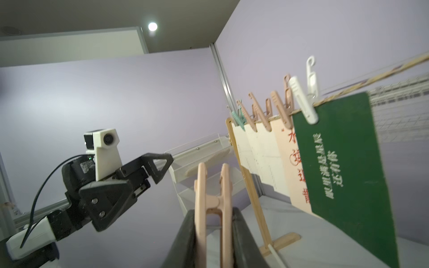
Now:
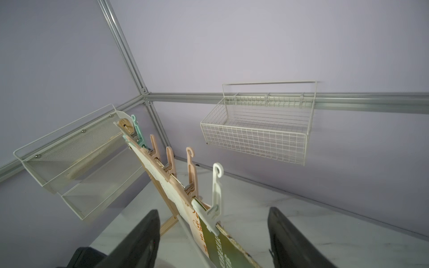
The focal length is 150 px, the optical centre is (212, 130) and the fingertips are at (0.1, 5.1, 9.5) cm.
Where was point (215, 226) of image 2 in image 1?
[313, 106]
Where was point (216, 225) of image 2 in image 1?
[314, 104]
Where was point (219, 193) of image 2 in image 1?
[315, 84]
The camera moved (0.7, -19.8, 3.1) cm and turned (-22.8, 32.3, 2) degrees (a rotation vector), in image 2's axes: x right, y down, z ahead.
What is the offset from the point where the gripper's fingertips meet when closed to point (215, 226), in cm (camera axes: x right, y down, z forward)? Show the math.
In image 1: (313, 106)
Lens distortion: small
Without the rotation = (313, 106) rotated by (22.8, -32.3, -2) degrees = (220, 45)
Disparity in y = 45 − 226 = -181 px
Pixels from centre = 45 − 130 = -85 px
Depth = (focal length × move down − pixels from centre × move ahead) ÷ disparity = (150 × (-19.8) − (-85) × 3.1) ÷ (-181) = (-2970 − (-263.5)) ÷ (-181) = -2706.5 ÷ (-181) = 15.0 cm
Right of the camera ≈ 0.3 cm
Down from the camera ≈ 8.9 cm
From the fingertips = (right, down, depth) − fingertips = (0.3, 8.9, 15.0) − (0.1, 5.1, 9.5) = (0.2, 3.8, 5.5) cm
Would the fingertips close on that exact spot? no
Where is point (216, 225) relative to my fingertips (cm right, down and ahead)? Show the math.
In image 1: (314, 104)
Lens distortion: small
Without the rotation = (314, 104) rotated by (22.8, -32.3, -2) degrees = (221, 43)
Disparity in y = 43 − 225 = -182 px
Pixels from centre = 43 − 130 = -87 px
Depth = (focal length × move down − pixels from centre × move ahead) ÷ disparity = (150 × (-19.8) − (-87) × 3.1) ÷ (-182) = (-2970 − (-269.7)) ÷ (-182) = -2700.3 ÷ (-182) = 14.8 cm
Right of the camera ≈ 0.5 cm
Down from the camera ≈ 8.7 cm
From the fingertips = (right, down, depth) − fingertips = (0.5, 8.7, 14.8) − (0.1, 5.1, 9.5) = (0.4, 3.6, 5.3) cm
Would the fingertips close on that exact spot? no
